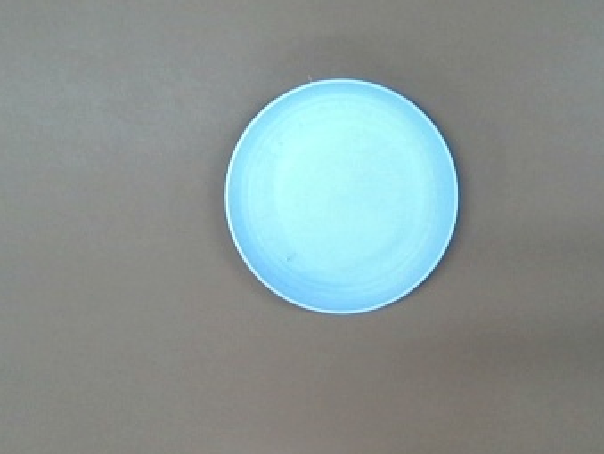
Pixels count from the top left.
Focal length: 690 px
Compute the depth of the blue plate near (x=342, y=198) in camera coordinates. -> Estimated at 61.3cm.
What's the 3D distance the spot at pixel (x=353, y=212) to the blue plate near (x=342, y=198)? -> Looks like 1.6cm.
please estimate depth for the spot at pixel (x=383, y=127) -> It's 60.0cm away.
Estimate the camera's range to the spot at pixel (x=355, y=61). -> 60.7cm, roughly.
In this picture, how far from the camera is the spot at pixel (x=221, y=351)? -> Its depth is about 64.2cm.
